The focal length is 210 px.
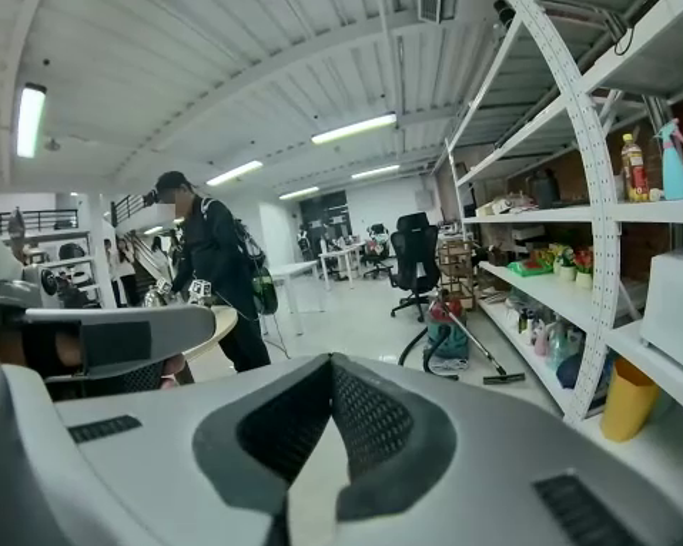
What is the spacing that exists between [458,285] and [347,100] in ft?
9.654

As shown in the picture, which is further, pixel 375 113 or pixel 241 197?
pixel 241 197

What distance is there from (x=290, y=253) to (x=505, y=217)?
5116mm

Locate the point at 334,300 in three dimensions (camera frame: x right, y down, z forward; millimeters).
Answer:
(-120, 465, 3684)

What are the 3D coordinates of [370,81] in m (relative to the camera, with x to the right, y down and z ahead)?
(0.379, -2.312, 2.050)

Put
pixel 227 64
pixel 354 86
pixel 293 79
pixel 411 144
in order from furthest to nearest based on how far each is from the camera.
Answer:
pixel 411 144, pixel 354 86, pixel 293 79, pixel 227 64

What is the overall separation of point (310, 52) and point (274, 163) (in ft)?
8.669

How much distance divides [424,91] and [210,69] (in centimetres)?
273.1

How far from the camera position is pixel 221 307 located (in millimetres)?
1159

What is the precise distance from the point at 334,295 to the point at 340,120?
3.001 metres

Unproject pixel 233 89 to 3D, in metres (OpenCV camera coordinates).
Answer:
(-1.078, -1.823, 1.562)

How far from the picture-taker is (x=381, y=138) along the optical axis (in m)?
3.889

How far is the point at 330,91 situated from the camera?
2157 mm

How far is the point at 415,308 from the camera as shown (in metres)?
2.680

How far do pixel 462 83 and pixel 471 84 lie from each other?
0.151 m

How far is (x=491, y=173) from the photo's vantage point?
1694mm

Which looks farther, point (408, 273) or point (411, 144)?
point (411, 144)

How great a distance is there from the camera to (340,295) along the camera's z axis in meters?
3.895

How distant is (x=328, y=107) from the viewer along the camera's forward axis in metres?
2.497

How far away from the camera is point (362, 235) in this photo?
5.541 m

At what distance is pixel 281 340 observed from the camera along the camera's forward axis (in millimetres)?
2402

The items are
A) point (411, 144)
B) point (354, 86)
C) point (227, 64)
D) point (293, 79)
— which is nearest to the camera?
point (227, 64)

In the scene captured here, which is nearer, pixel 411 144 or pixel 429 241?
pixel 429 241
